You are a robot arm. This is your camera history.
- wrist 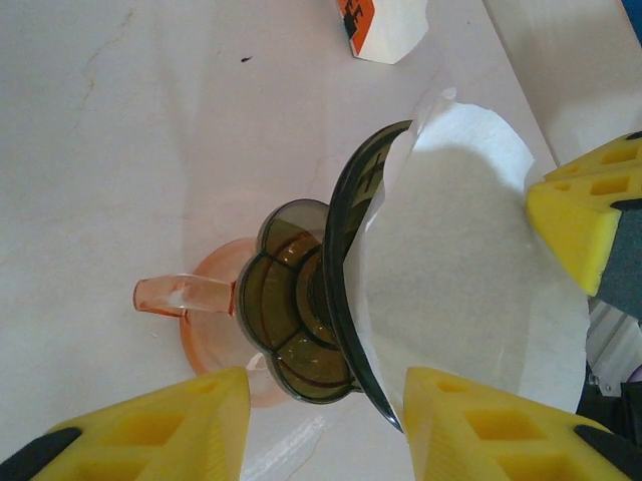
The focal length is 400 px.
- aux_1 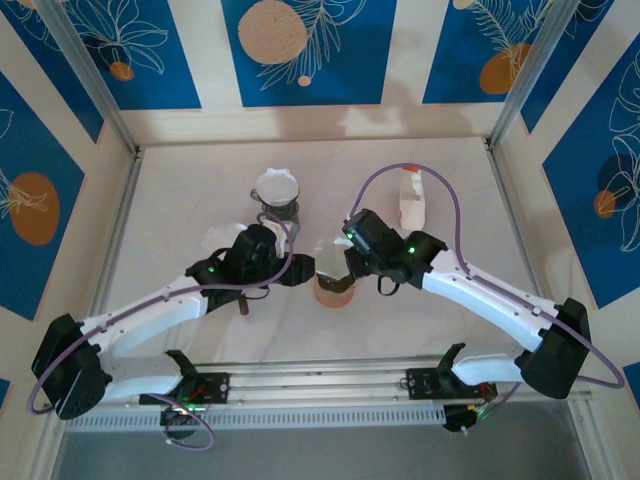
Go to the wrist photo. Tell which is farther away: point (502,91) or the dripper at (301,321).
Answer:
point (502,91)
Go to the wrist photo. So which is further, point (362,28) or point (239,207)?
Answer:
point (362,28)
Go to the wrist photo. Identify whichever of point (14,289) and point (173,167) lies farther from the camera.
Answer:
point (173,167)
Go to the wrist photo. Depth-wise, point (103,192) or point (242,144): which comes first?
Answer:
point (103,192)
